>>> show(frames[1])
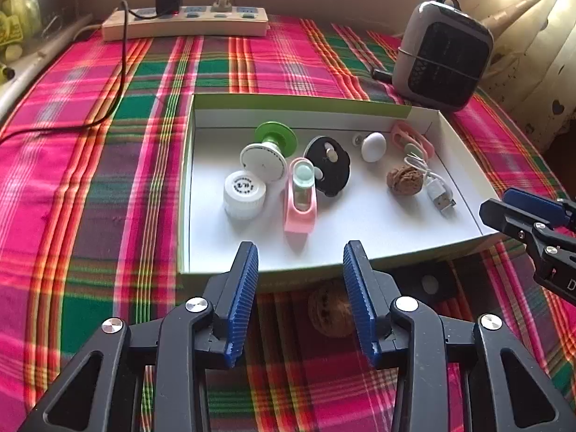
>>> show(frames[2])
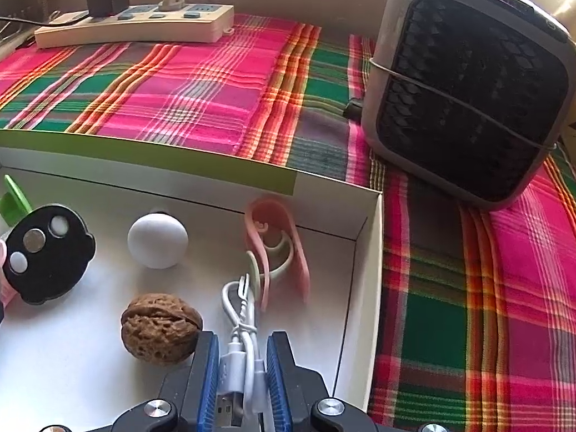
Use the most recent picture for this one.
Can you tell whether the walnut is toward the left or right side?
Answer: Left.
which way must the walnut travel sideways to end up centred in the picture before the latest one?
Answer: Left.
